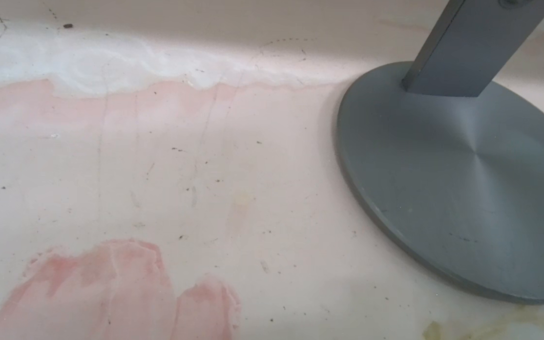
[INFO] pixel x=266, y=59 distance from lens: 11in
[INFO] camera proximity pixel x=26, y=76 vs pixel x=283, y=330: pixel x=283, y=330
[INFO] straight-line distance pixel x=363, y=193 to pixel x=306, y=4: 9in
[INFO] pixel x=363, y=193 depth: 8in
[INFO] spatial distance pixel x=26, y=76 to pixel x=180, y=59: 4in
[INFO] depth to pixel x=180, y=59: 11in
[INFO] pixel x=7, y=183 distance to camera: 7in
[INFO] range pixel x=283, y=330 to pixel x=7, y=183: 7in
